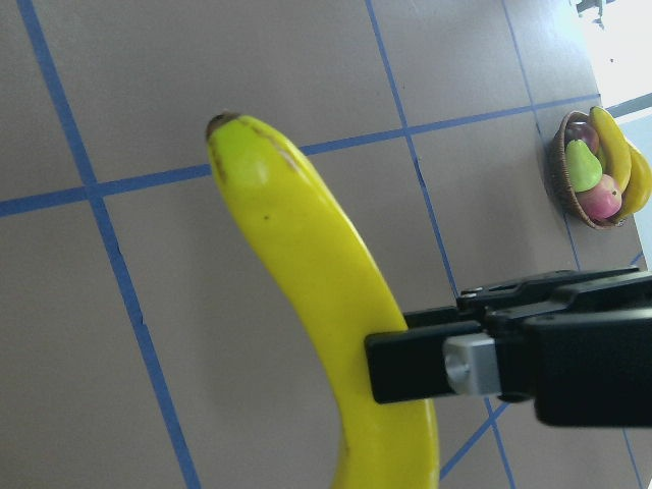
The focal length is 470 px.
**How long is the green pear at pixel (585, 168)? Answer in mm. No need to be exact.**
I'd say 88 mm.

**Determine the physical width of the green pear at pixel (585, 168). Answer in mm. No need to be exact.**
Just about 54 mm.

